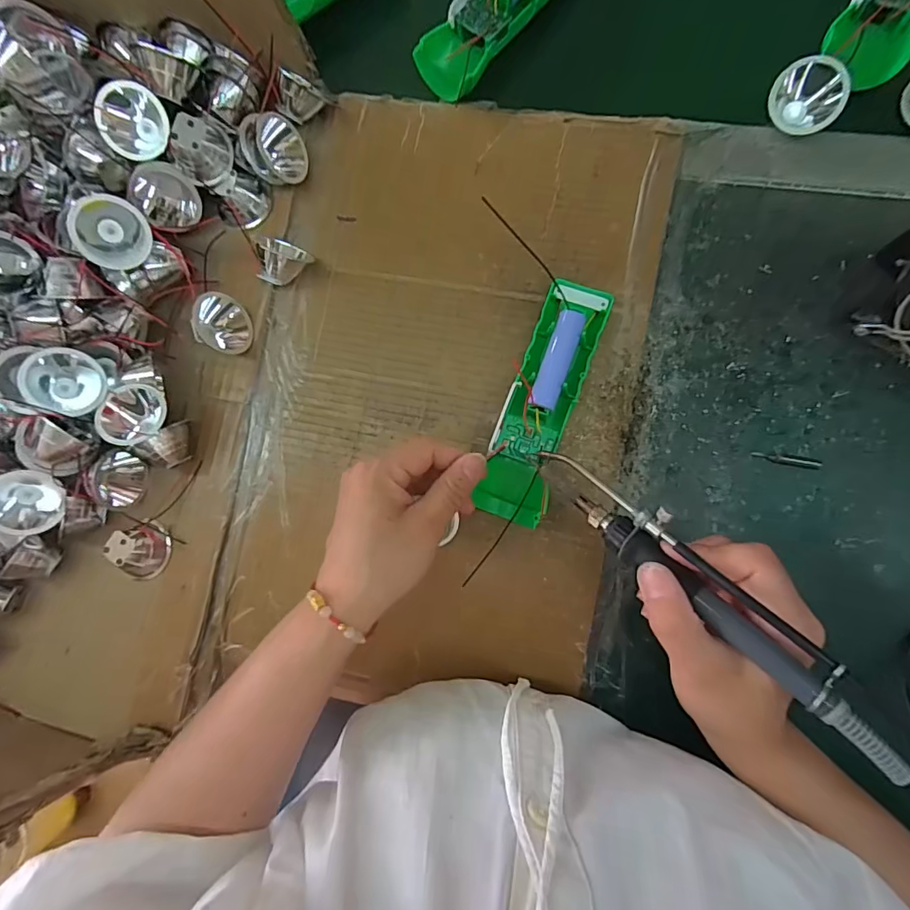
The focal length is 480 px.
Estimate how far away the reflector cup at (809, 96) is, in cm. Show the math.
Endpoints: (768, 95), (850, 95)
True size ~ 5.2 cm
Size in pixels = 850 - 768 = 82 px
Depth = focal length * true size / size in pixels = 480 * 5.2 / 82 = 30.4 cm
